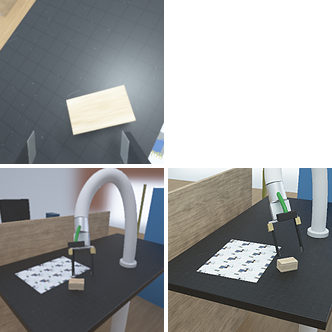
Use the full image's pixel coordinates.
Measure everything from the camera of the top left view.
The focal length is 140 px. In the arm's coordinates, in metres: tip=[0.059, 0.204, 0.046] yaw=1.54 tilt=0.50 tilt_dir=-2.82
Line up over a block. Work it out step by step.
Block: at (100, 110)
Where the gripper would land: (84, 136)
Gap right in the image ≈ 0.020 m
Gap up in the image ≈ 0.029 m
Image right, in the arm's axes = (cos(yaw), sin(yaw)) = (cos(1.54), sin(1.54)) = (0.031, 1.000)
Image up, in the arm's axes = (-sin(yaw), cos(yaw)) = (-1.000, 0.031)
Move = gap right · image right + gap up · image up = 0.020 · (0.031, 1.000) + 0.029 · (-1.000, 0.031) = (-0.028, 0.021) m
New position = tip + move = (0.059, 0.204) + (-0.028, 0.021) = (0.031, 0.225) m
Distance to move = √((-0.028)² + 0.021²) = 0.035 m
Lined up before moving (within 0.02 m)? 0.035 ≥ 0.02, so no
